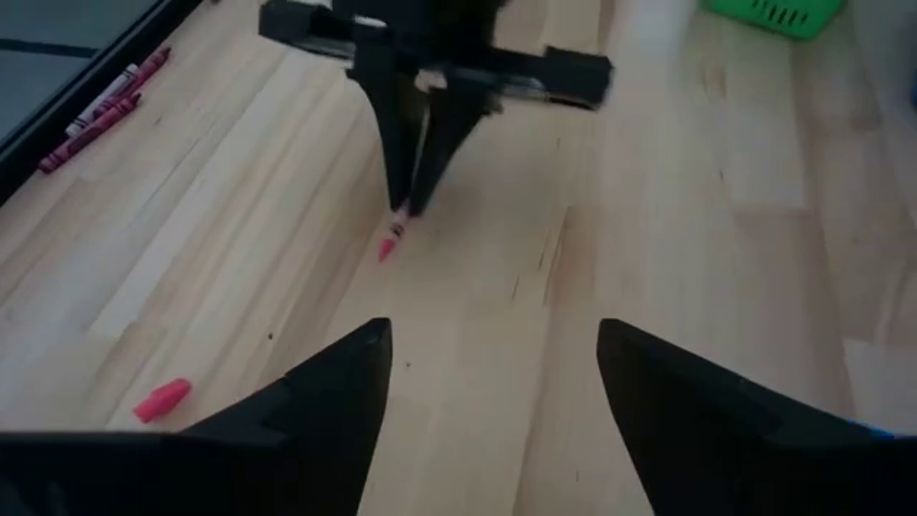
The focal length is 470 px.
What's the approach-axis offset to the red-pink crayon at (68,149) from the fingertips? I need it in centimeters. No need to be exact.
25 centimeters.
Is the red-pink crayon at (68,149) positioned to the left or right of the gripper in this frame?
Left.
